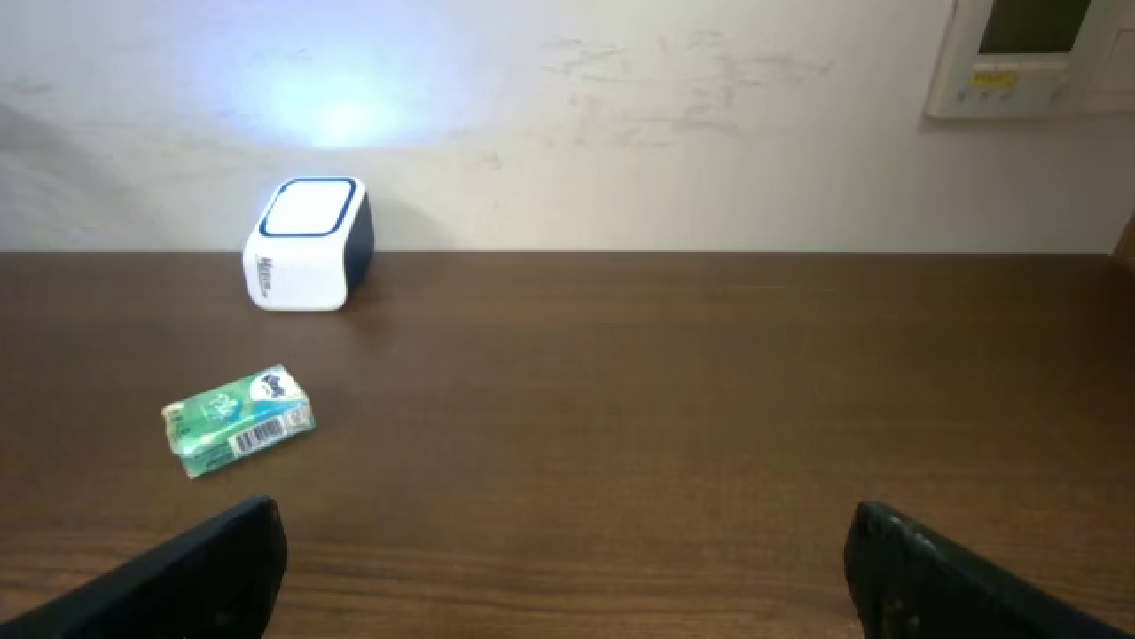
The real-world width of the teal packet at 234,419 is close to 4.7 centimeters.
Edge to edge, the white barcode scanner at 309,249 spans 11.3 centimeters.
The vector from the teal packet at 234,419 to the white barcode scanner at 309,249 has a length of 19.4 centimeters.
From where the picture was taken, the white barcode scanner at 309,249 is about 49.4 centimeters away.
